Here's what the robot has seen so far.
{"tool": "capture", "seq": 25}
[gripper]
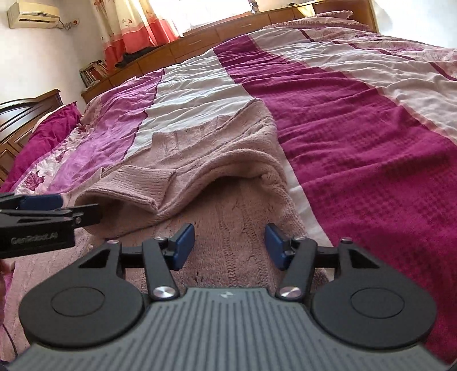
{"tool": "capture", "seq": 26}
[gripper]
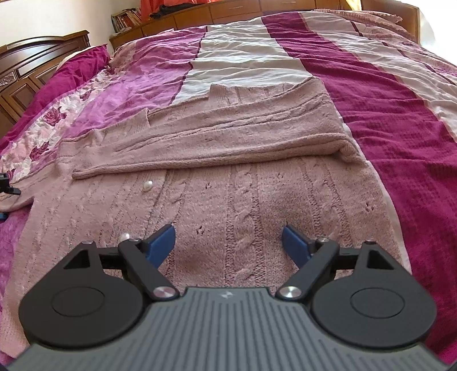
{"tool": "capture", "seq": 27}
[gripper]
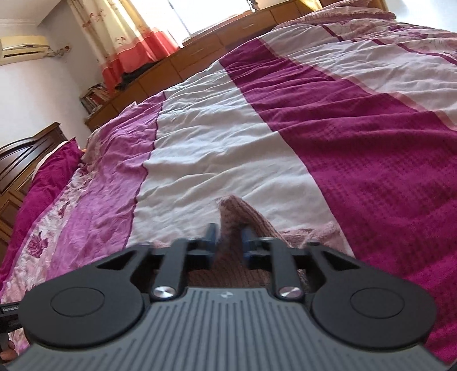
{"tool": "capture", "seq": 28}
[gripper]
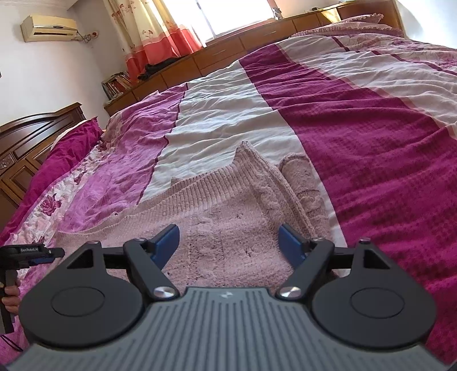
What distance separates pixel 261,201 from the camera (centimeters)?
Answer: Approximately 20 cm
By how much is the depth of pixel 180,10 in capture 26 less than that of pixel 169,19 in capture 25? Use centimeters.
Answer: 29 cm
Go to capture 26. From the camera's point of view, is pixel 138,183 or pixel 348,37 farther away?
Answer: Pixel 348,37
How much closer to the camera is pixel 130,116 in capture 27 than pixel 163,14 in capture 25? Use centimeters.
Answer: 100 cm
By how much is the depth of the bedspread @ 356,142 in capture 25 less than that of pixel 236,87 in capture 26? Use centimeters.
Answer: 16 cm
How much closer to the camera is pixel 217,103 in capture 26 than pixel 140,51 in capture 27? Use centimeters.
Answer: 153 cm
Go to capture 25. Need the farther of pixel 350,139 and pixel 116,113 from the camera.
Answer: Pixel 116,113
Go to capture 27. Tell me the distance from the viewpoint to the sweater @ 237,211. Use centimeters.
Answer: Approximately 13 cm
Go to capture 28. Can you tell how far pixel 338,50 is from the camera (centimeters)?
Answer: Approximately 61 cm
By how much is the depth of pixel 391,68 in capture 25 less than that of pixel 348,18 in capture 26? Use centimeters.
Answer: 38 cm
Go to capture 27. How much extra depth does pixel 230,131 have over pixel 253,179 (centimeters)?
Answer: Approximately 13 cm
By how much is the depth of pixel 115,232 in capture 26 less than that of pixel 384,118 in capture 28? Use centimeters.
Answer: 4 cm
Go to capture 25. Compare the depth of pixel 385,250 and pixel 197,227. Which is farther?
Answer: Pixel 197,227
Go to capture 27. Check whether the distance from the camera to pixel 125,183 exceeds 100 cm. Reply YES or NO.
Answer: NO
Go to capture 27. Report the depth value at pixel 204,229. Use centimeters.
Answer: Approximately 25 cm
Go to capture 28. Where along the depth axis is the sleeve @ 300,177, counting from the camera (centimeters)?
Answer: Approximately 19 cm
